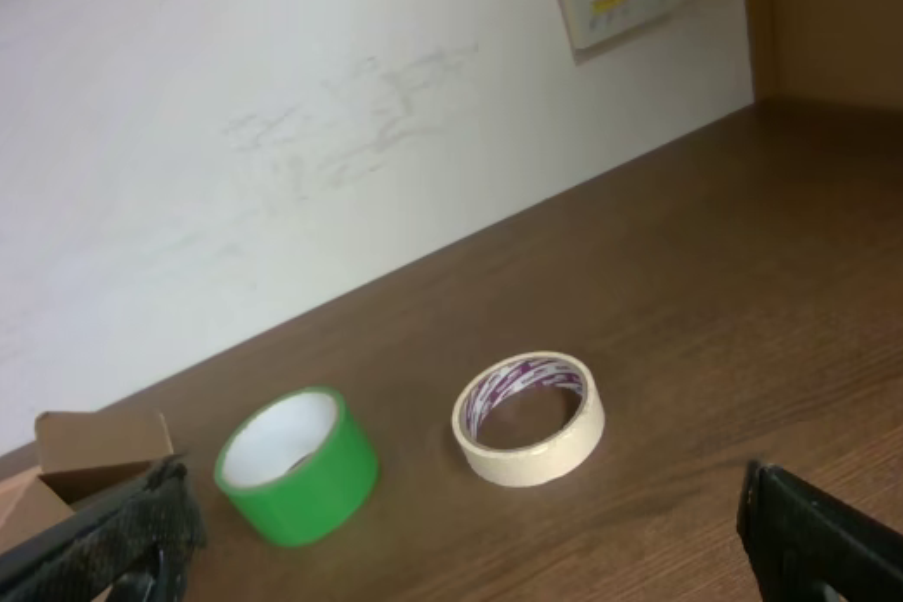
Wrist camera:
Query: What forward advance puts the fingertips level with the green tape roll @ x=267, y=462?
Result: About 230 mm, forward only.
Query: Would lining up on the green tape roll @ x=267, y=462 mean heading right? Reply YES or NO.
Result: NO
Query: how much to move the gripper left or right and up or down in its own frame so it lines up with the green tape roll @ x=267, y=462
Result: Shift 144 mm to the left and 200 mm down.
